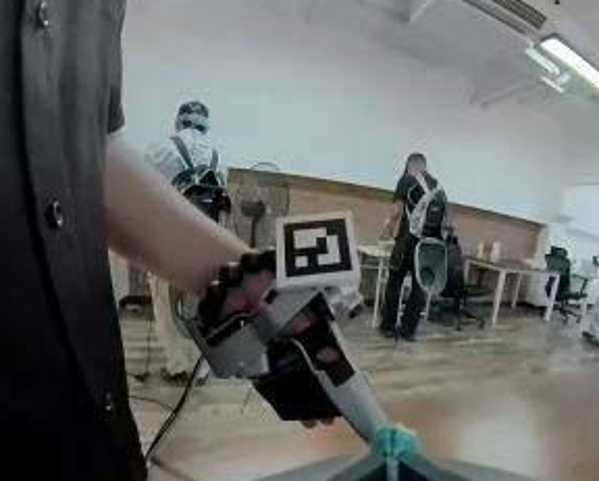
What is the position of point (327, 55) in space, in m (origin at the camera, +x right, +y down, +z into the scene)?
(0.208, -1.970, 3.212)

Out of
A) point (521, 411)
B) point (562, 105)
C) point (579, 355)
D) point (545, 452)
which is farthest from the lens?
point (562, 105)

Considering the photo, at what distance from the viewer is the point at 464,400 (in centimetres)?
43.2

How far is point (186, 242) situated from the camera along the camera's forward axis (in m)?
0.289

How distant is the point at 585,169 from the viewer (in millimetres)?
3328

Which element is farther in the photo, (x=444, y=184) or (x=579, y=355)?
(x=444, y=184)

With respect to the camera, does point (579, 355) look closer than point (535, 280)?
Yes

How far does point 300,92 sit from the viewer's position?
3.235 metres

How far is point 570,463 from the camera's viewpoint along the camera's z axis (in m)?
0.245

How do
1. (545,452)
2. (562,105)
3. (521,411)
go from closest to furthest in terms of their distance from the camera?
(545,452)
(521,411)
(562,105)

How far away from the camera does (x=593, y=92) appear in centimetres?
266.0

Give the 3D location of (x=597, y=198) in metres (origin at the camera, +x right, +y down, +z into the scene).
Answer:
(4.362, -0.850, 3.380)

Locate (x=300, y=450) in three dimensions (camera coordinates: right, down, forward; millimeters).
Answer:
(-12, 256, 340)

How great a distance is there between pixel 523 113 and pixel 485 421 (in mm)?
4615

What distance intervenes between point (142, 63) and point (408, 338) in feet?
12.168

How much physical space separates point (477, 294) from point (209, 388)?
289.7cm

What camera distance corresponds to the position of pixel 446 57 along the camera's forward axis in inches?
130.63

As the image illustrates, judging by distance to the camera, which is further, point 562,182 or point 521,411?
point 562,182

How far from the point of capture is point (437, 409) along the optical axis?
41.5 centimetres

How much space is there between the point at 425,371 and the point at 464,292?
4.899 feet

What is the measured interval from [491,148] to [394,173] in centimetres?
143.7

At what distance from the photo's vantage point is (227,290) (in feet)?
0.868

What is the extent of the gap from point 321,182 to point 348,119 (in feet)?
2.382
